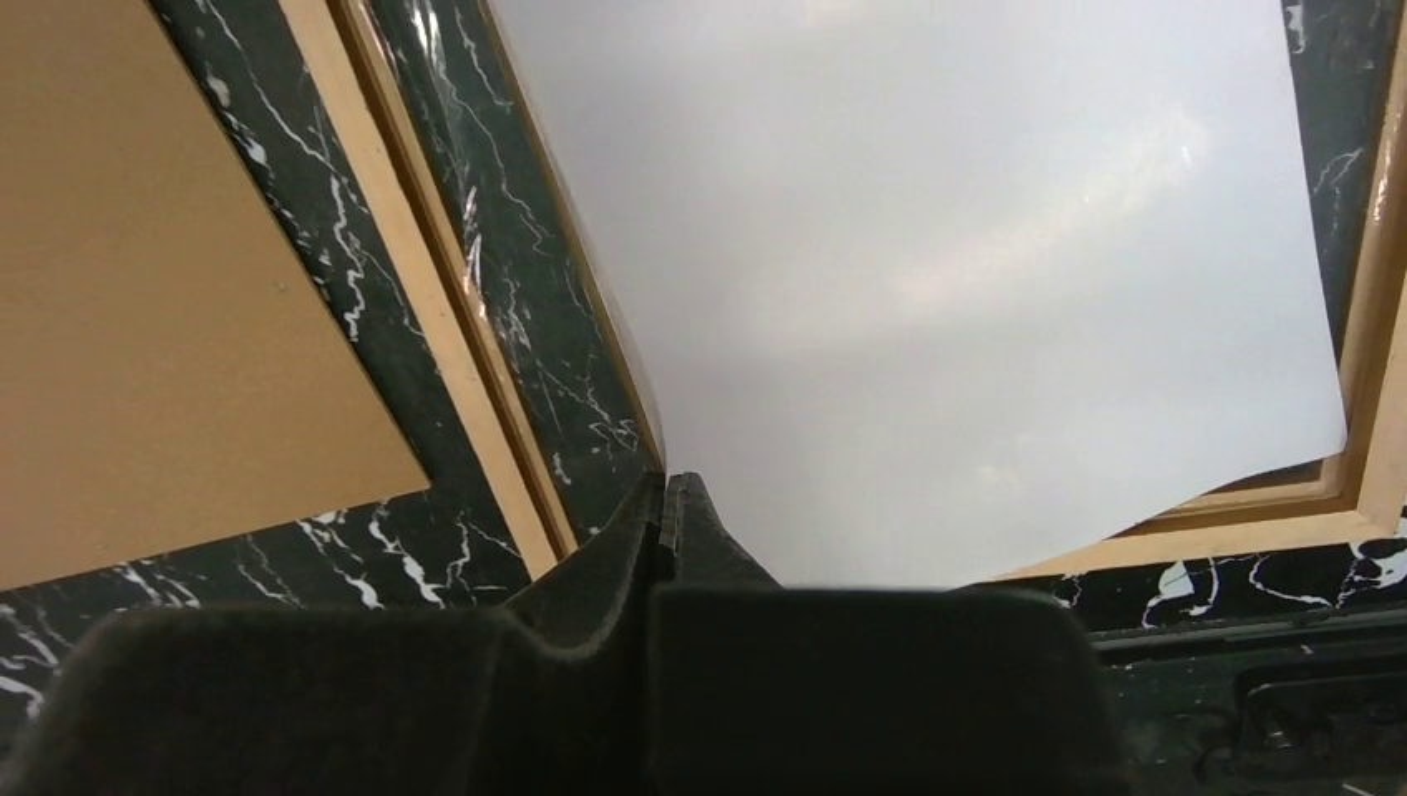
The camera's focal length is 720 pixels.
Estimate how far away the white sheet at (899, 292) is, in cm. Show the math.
Physical span ≈ 24.5 cm
Opposite edges: (604, 292), (1321, 292)
Span in pixels = 1321 − 604 = 717 px
Depth = focal length × physical span ÷ span in pixels = 720 × 24.5 ÷ 717 = 24.6 cm
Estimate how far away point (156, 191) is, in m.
0.27
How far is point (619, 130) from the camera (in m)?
0.24
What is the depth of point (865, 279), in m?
0.25
